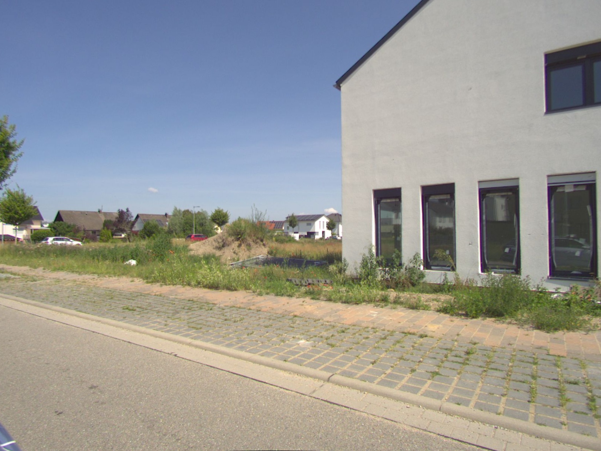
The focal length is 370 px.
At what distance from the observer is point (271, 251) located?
17099mm

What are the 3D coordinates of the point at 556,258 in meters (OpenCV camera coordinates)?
(5.83, 0.72, 9.00)

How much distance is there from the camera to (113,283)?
10.3m

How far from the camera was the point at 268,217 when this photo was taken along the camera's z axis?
701 inches

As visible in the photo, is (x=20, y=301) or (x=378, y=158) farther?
(x=378, y=158)

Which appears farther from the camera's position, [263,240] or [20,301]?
[263,240]

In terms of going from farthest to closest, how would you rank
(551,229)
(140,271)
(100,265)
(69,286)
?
(100,265)
(140,271)
(69,286)
(551,229)

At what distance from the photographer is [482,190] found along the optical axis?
979 centimetres

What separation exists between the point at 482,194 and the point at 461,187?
51 cm

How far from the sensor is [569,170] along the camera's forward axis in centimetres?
873

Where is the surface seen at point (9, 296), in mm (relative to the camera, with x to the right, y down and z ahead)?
(-6723, 1589, 8213)

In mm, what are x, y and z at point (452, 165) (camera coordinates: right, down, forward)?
(3927, -1509, 10022)

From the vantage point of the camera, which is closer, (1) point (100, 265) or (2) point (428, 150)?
(2) point (428, 150)

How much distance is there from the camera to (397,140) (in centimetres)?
1085

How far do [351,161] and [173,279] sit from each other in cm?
627

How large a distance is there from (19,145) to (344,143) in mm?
11114

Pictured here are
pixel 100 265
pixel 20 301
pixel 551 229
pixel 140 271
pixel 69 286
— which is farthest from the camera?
pixel 100 265

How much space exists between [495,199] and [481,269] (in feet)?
5.70

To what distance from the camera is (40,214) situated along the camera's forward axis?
3819 centimetres

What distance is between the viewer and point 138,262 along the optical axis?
51.8 ft

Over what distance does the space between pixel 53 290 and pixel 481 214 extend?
10963mm

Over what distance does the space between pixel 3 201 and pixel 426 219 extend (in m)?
41.6

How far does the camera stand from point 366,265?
1093 cm
